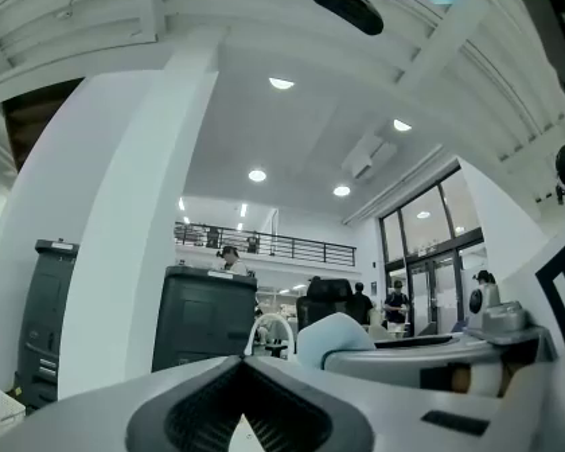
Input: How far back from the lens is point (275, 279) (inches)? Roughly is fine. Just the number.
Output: 252
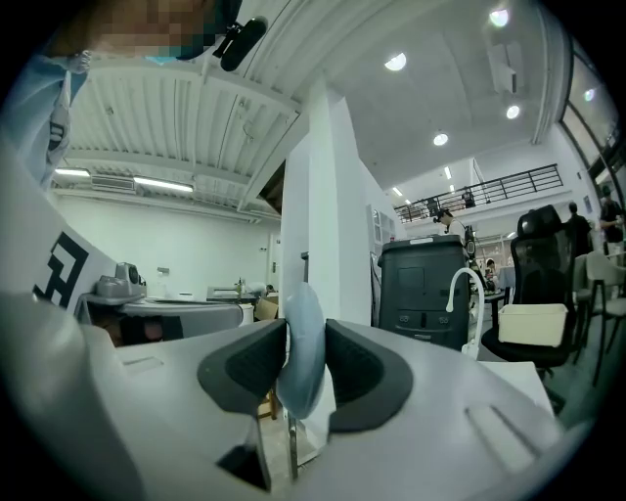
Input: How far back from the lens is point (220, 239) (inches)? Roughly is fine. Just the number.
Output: 134
